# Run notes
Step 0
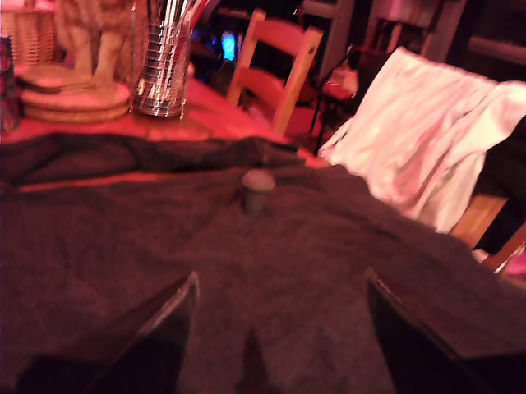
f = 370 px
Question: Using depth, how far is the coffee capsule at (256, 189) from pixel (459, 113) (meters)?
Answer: 0.363

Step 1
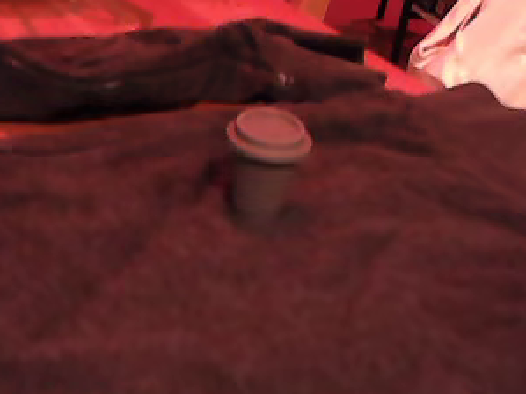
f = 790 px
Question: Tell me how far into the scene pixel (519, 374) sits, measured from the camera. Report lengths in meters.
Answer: 0.274

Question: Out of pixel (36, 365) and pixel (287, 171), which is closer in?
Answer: pixel (36, 365)

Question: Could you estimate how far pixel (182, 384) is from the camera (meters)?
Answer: 0.247

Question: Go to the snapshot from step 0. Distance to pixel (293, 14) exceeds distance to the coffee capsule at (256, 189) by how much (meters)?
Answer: 2.623

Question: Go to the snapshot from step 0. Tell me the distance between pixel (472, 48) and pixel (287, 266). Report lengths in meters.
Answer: 3.753

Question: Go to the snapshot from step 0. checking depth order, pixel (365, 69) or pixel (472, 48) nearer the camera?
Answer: pixel (365, 69)

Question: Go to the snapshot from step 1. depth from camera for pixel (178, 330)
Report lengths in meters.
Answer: 0.269

